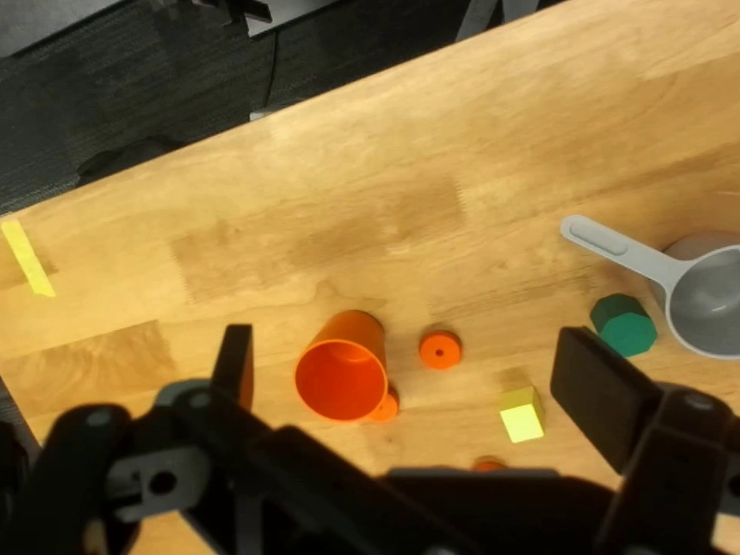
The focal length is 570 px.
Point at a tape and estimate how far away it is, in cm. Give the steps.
Pixel: (26, 257)
Edges: (8, 221), (47, 297)
Size in pixels = sqrt((47 - 8)^2 + (297 - 221)^2) = 85 px
Physical size: about 8.6 cm
Depth = focal length * physical size / size in pixels = 570 * 8.6 / 85 = 57.7 cm
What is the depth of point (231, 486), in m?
0.097
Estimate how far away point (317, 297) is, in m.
0.525
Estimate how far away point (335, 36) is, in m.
1.136
